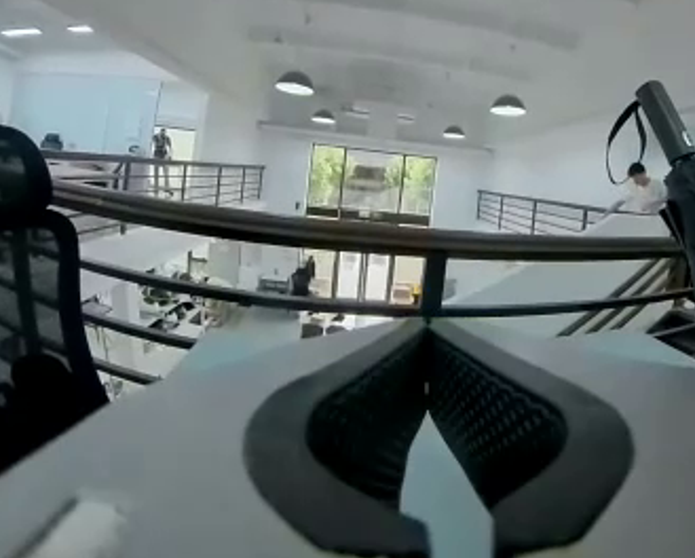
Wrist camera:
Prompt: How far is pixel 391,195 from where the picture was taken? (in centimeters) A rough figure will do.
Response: around 636 cm

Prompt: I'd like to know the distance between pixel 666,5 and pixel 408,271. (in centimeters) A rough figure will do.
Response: around 657 cm

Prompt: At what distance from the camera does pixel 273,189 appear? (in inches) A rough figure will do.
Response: around 272 in

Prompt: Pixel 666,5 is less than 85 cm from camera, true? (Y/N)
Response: N

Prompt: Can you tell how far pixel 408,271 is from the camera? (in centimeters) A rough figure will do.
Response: around 702 cm

